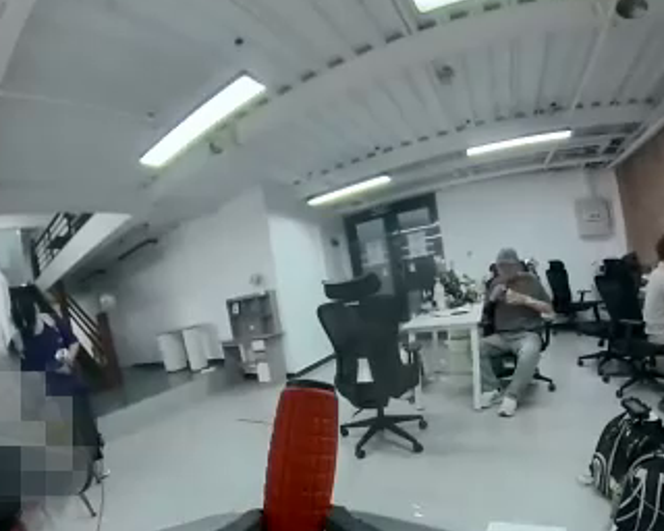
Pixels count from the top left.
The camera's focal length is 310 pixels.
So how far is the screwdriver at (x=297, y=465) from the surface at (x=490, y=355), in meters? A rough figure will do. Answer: 2.8 m.
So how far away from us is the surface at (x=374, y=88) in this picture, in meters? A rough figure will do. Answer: 2.7 m.
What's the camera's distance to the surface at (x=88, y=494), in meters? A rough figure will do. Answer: 1.4 m.
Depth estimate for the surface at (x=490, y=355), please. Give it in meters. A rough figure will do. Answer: 2.5 m.
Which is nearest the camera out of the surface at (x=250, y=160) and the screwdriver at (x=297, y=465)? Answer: The screwdriver at (x=297, y=465).
